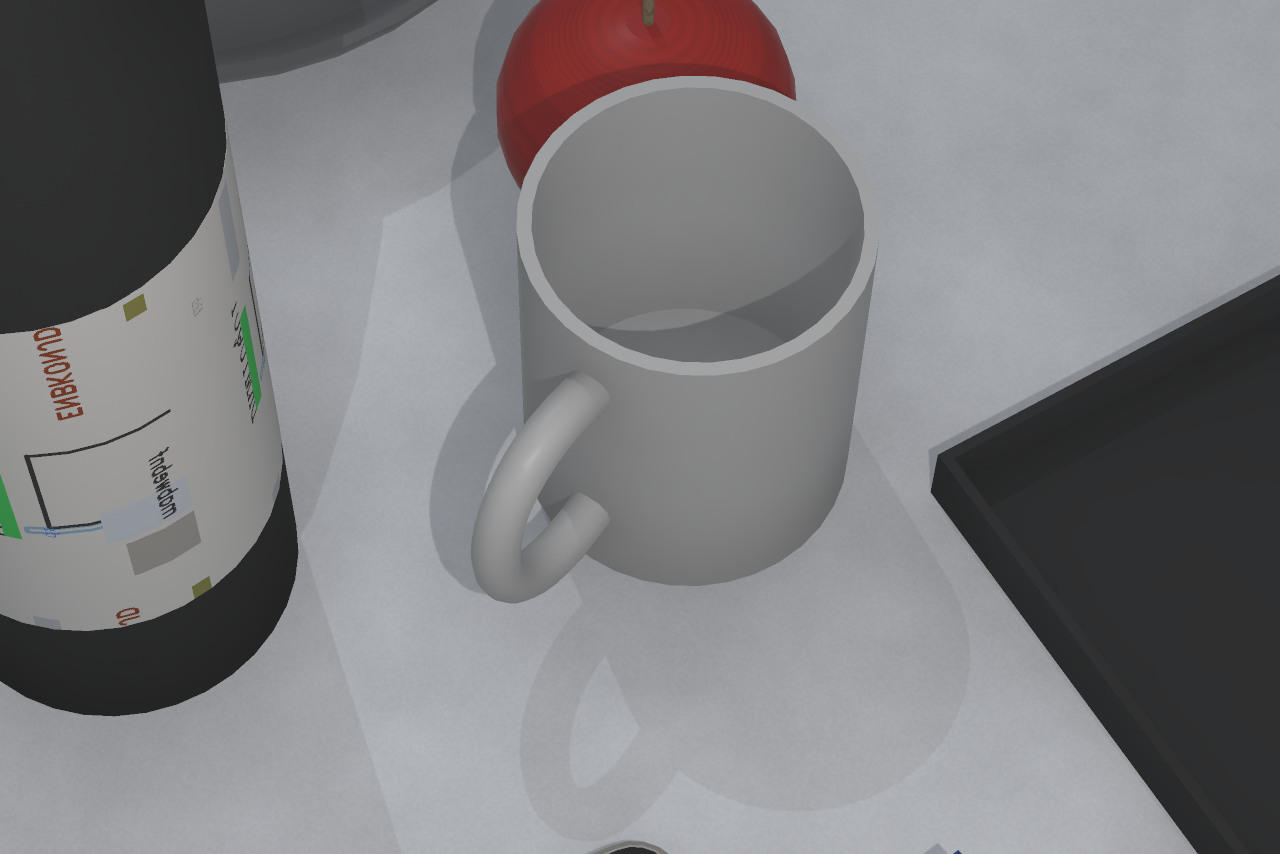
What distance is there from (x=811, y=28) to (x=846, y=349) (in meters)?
0.154

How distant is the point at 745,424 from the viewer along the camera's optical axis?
600 mm

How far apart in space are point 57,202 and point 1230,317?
29.7 centimetres

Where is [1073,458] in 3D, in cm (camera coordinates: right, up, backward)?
(9.6, -0.7, -67.0)

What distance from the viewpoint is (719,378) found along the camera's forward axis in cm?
58.3

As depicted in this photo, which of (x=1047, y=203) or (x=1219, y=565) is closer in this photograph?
(x=1219, y=565)

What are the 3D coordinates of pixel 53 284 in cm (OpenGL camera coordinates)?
(-9.7, 2.4, -50.0)

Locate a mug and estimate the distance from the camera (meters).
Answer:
(682, 275), 0.676 meters

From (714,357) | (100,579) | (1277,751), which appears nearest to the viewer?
(100,579)

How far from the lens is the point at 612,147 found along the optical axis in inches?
24.65

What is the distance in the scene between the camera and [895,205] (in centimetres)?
70.8

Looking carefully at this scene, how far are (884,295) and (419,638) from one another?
13.6cm

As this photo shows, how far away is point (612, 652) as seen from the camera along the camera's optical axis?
0.648 m

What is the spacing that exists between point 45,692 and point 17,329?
0.475ft

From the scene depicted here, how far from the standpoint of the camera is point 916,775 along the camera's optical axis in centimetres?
63.4

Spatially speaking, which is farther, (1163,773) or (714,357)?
(714,357)

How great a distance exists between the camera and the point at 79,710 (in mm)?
637

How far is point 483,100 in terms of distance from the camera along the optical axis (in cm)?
72.2
